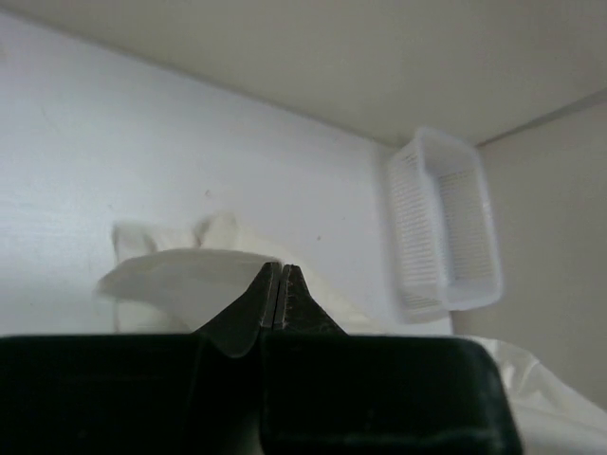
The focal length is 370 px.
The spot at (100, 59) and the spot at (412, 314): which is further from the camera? spot at (412, 314)
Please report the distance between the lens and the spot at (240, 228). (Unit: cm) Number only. 52.2
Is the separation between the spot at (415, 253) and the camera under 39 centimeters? no
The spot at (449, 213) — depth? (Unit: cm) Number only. 86.4
